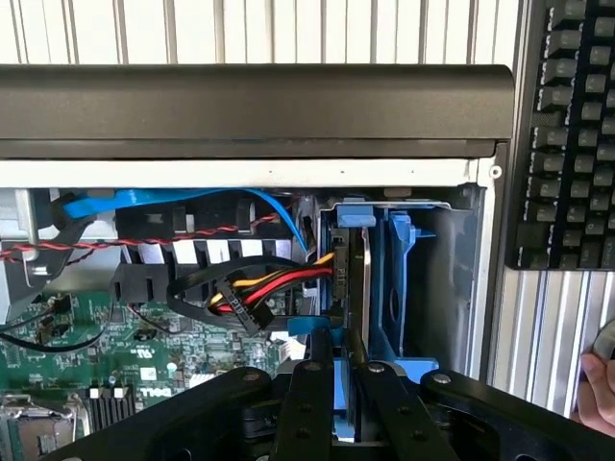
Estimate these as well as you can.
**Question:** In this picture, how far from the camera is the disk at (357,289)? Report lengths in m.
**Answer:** about 0.179 m

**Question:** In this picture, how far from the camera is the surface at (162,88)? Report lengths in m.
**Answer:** about 0.144 m

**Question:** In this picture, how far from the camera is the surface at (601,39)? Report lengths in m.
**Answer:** about 0.268 m

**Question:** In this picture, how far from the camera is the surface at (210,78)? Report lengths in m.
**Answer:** about 0.145 m

